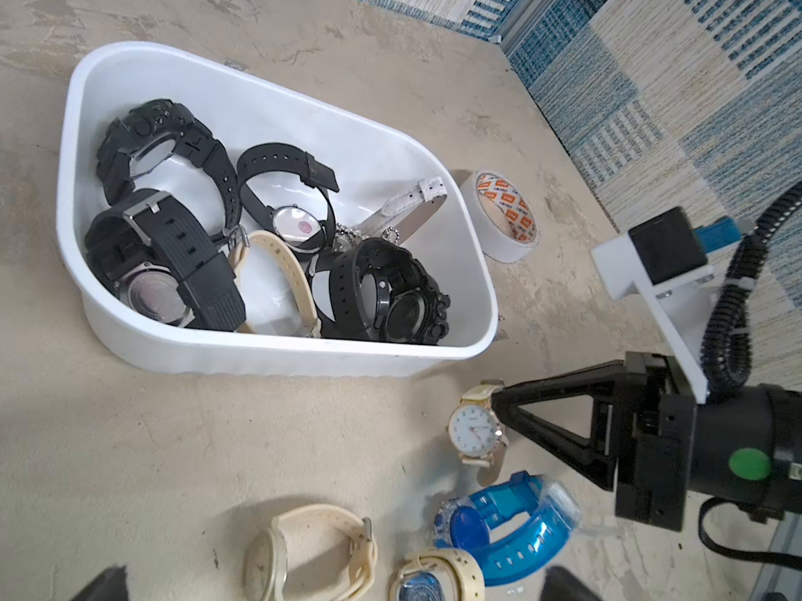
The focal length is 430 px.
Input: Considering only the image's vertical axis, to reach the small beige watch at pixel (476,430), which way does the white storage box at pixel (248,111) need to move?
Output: Down.
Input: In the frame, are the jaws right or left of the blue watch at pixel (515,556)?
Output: Left.
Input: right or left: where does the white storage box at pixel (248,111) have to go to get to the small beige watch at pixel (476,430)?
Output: Right.
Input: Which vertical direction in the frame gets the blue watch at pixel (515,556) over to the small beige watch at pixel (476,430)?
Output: Up.
